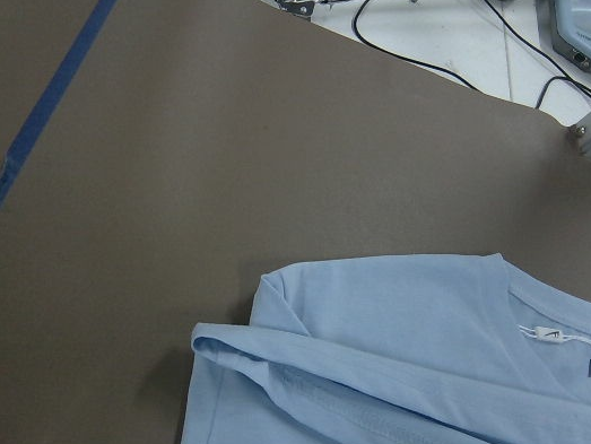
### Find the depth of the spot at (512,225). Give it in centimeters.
36.8

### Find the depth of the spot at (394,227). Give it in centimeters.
33.0

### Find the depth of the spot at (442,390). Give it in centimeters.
28.2

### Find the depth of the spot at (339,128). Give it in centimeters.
35.7

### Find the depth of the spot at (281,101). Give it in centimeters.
35.0

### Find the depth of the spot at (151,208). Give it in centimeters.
27.7

